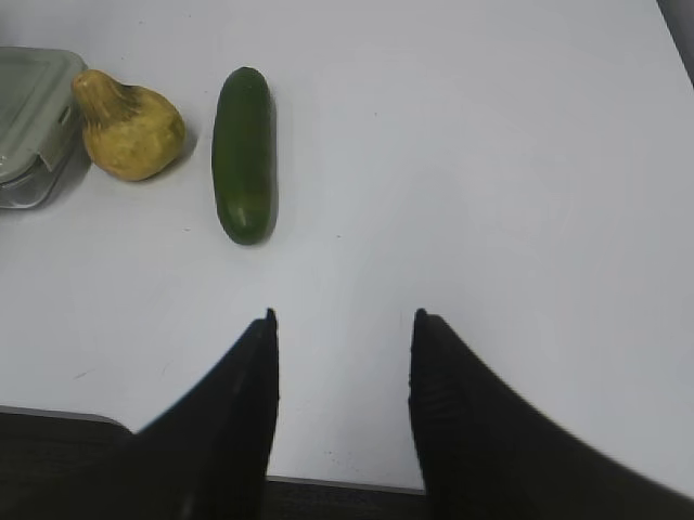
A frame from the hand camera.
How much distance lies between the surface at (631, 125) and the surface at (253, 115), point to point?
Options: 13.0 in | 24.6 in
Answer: 13.0 in
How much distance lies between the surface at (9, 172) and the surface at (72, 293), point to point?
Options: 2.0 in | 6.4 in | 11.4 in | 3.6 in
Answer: 3.6 in
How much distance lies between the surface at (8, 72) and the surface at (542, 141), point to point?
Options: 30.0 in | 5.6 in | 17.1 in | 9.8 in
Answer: 17.1 in
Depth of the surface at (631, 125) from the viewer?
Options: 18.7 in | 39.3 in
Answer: 18.7 in
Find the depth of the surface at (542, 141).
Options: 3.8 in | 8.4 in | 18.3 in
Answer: 18.3 in
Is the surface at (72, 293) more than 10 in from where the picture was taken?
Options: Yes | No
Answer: Yes
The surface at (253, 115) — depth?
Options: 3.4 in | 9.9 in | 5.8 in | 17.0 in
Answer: 17.0 in
